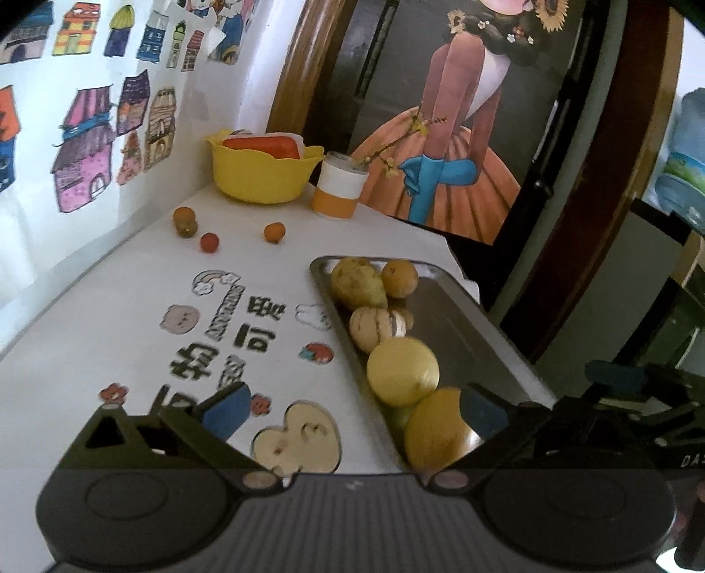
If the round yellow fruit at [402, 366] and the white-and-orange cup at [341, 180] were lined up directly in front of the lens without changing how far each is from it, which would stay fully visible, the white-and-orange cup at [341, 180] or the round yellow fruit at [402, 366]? the round yellow fruit
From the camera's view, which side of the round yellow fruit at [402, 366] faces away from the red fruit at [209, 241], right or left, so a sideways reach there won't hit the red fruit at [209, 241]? right
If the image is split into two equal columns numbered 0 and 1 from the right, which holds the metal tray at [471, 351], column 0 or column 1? column 0
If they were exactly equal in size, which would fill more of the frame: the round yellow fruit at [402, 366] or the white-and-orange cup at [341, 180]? the round yellow fruit
